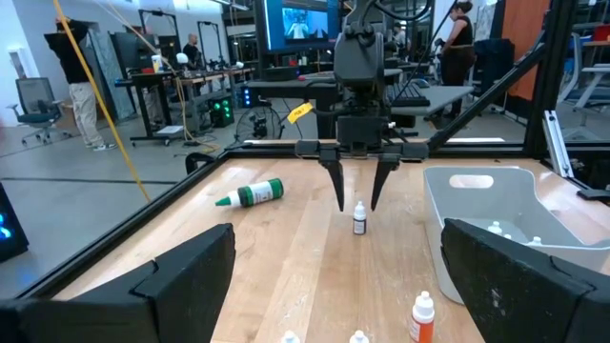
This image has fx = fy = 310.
(1) What distance is the green bottle at (257, 193) from the camera at (mm)? No need to be exact.
Solution: 541 millimetres
(2) How deep is the small orange bottle at (422, 317) relative to the fingertips, in the gripper's pointing direction (mm)? No need to be exact.
Solution: 107 millimetres
(3) left or right for the green bottle at (257, 193)
Solution: left
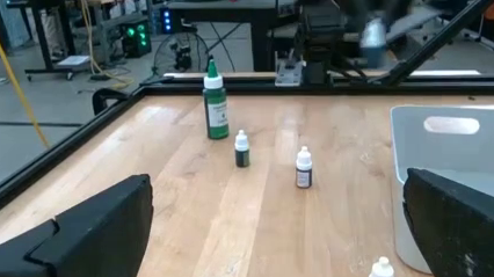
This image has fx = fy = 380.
(4) What distance is the green bottle at (216, 95) from the camera at (mm)? No need to be exact.
Solution: 552 millimetres
(5) left or right for the green bottle at (216, 95)
Solution: left
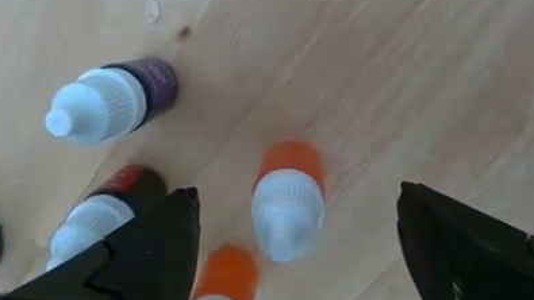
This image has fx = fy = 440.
(6) What distance is the orange-bodied vial at (222, 297) from the camera at (mm)? No need to be exact.
Solution: 122 millimetres
(7) left or right for the orange-bodied vial at (222, 297)
Solution: left
